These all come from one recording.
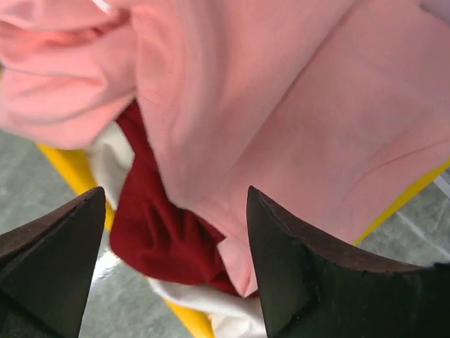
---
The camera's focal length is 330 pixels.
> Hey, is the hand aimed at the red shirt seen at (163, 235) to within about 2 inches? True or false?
False.
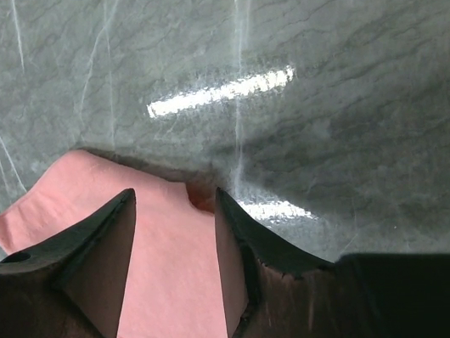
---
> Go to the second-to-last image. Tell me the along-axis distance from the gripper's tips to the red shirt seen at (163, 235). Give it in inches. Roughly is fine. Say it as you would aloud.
One inch.
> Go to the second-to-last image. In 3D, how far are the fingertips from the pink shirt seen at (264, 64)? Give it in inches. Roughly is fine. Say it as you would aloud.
Three inches.
